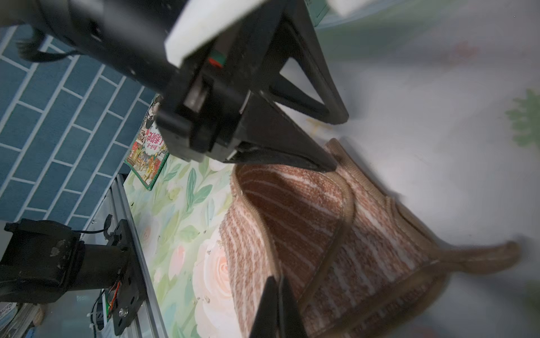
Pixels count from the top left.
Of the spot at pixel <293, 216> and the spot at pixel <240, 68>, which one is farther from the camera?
spot at pixel <293, 216>
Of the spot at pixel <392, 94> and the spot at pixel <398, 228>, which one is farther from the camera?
spot at pixel <392, 94>
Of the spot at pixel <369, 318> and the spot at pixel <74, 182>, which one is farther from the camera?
spot at pixel <74, 182>
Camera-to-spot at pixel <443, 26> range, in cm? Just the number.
15.5
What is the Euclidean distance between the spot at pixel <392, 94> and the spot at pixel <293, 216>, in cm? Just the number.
12.8
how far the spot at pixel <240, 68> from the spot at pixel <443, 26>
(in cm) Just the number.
18.6
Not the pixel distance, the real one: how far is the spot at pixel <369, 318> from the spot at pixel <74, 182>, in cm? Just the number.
67.2
